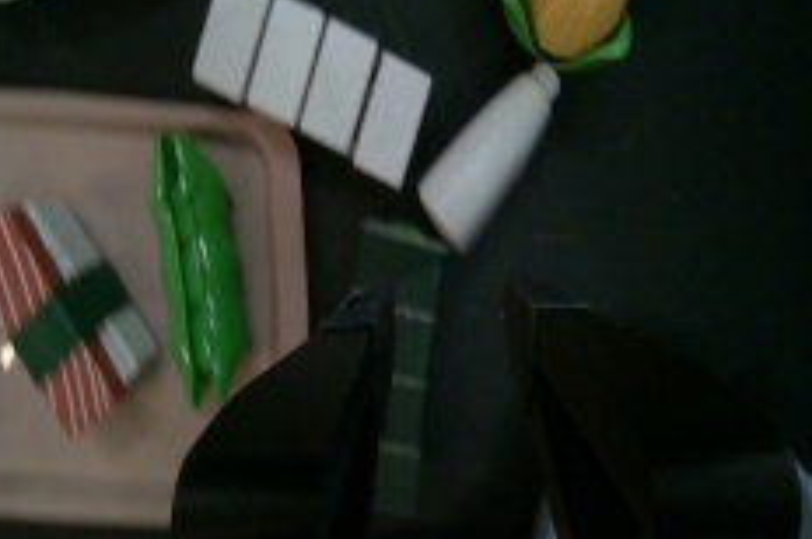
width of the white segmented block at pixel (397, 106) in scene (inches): 0.9
